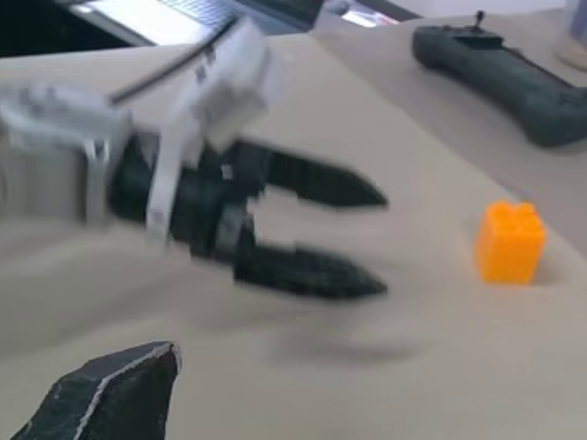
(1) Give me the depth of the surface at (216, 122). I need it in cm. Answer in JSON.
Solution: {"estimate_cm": 34.3}
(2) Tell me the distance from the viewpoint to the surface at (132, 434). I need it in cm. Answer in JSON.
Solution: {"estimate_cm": 8.0}
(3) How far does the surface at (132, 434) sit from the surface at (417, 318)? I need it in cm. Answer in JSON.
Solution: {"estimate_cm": 29.7}
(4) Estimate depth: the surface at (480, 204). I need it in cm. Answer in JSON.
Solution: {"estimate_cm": 46.8}
